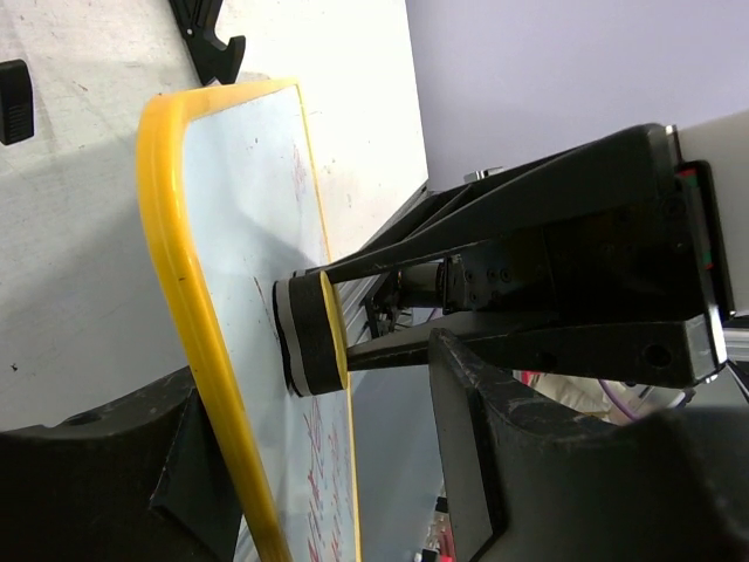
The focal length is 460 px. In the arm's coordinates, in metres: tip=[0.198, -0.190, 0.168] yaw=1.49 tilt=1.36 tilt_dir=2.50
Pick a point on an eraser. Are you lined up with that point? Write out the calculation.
Eraser: pixel (310, 334)
Where the gripper would land if lowered vertically: (40, 332)
Offset right in the picture ≈ -0.007 m, ignoring height (the point only appears right of the landing spot because of the viewpoint)
Offset up in the picture ≈ 0.000 m
Picture right, in the arm's axes = (cos(yaw), sin(yaw)) = (cos(1.49), sin(1.49)) = (0.081, 0.997)
Picture up, in the arm's axes = (-sin(yaw), cos(yaw)) = (-0.997, 0.081)
Move = offset right × picture right + offset up × picture up = -0.007 × (0.081, 0.997) + 0.000 × (-0.997, 0.081) = (-0.001, -0.007) m
Target = tip + move = (0.198, -0.190) + (-0.001, -0.007) = (0.197, -0.197) m
Distance to move = √((-0.001)² + (-0.007)²) = 0.007 m
Lined up (within 0.02 m)? 0.007 < 0.02, so yes
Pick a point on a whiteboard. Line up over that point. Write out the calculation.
Whiteboard: pixel (252, 211)
Where the gripper would land if lowered vertically: (40, 332)
Offset right in the picture ≈ -0.031 m, ignoring height (the point only appears right of the landing spot because of the viewpoint)
Offset up in the picture ≈ 0.036 m
Picture right, in the arm's axes = (cos(yaw), sin(yaw)) = (cos(1.49), sin(1.49)) = (0.081, 0.997)
Picture up, in the arm's axes = (-sin(yaw), cos(yaw)) = (-0.997, 0.081)
Move = offset right × picture right + offset up × picture up = -0.031 × (0.081, 0.997) + 0.036 × (-0.997, 0.081) = (-0.038, -0.028) m
Target = tip + move = (0.198, -0.190) + (-0.038, -0.028) = (0.160, -0.218) m
Distance to move = √((-0.038)² + (-0.028)²) = 0.047 m
Lined up before moving (within 0.02 m)? 0.047 ≥ 0.02, so no
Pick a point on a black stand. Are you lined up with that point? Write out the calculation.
Black stand: pixel (211, 47)
Where the gripper would land if lowered vertically: (40, 332)
Offset right in the picture ≈ 0.075 m
Offset up in the picture ≈ 0.176 m
Picture right, in the arm's axes = (cos(yaw), sin(yaw)) = (cos(1.49), sin(1.49)) = (0.081, 0.997)
Picture up, in the arm's axes = (-sin(yaw), cos(yaw)) = (-0.997, 0.081)
Move = offset right × picture right + offset up × picture up = 0.075 × (0.081, 0.997) + 0.176 × (-0.997, 0.081) = (-0.169, 0.089) m
Target = tip + move = (0.198, -0.190) + (-0.169, 0.089) = (0.029, -0.101) m
Distance to move = √((-0.169)² + 0.089²) = 0.191 m
Lined up (within 0.02 m)? 0.191 ≥ 0.02, so no
